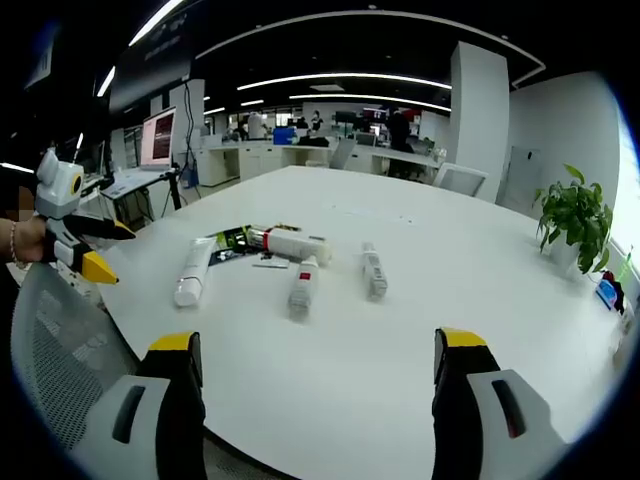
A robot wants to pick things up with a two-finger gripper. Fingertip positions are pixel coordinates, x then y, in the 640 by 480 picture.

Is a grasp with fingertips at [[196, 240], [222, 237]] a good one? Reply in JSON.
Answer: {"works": false, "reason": "slips"}

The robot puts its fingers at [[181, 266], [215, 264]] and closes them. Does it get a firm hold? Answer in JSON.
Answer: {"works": true}

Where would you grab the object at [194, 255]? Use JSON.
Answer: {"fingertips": [[178, 269], [217, 268]]}

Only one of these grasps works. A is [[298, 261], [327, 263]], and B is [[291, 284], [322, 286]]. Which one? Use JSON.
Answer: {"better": "B", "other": "off_balance"}

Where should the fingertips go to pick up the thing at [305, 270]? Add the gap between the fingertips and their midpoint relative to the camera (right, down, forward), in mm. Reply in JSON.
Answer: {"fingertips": [[290, 284], [324, 288]], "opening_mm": 52, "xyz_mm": [-15, 71, 316]}

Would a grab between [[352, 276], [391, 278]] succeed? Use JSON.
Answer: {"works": true}

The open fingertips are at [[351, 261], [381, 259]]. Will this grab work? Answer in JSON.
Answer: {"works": true}

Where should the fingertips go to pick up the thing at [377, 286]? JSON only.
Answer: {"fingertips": [[353, 268], [385, 270]]}

